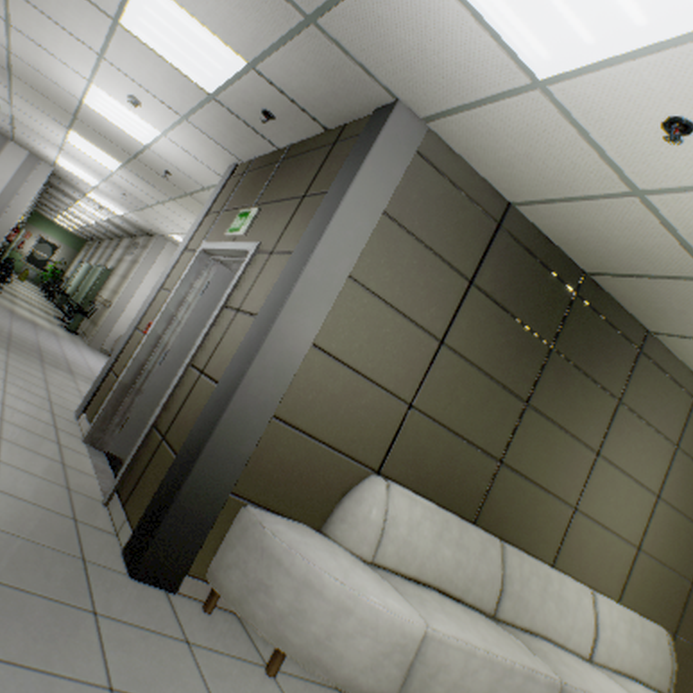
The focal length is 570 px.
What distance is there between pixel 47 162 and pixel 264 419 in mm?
12152

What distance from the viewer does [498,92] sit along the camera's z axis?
3.14 m

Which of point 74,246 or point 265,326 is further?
point 74,246

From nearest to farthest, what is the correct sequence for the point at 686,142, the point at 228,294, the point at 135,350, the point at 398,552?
the point at 686,142 < the point at 398,552 < the point at 228,294 < the point at 135,350

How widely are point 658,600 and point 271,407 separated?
4530 millimetres

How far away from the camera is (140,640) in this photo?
8.93 ft

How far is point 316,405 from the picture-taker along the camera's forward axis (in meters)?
3.71

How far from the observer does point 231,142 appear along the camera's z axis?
5795mm

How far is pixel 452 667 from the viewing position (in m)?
3.37

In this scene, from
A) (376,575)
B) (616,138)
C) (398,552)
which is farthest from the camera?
(398,552)

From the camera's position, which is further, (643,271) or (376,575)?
(643,271)

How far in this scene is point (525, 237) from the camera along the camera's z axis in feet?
14.6

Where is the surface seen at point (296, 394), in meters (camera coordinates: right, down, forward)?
(-0.32, 0.28, 3.63)

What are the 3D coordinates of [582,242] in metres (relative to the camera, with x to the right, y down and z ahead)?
(1.75, -0.80, 4.34)

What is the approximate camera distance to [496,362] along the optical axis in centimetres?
446

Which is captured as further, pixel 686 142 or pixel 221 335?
pixel 221 335

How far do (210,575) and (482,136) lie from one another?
10.3 ft

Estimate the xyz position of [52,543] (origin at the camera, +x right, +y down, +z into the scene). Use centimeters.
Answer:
(-156, 102, 308)

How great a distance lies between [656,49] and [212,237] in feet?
13.7

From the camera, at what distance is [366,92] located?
3741mm

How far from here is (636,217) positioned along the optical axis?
371 cm

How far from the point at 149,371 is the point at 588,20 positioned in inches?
180

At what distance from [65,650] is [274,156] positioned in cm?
429
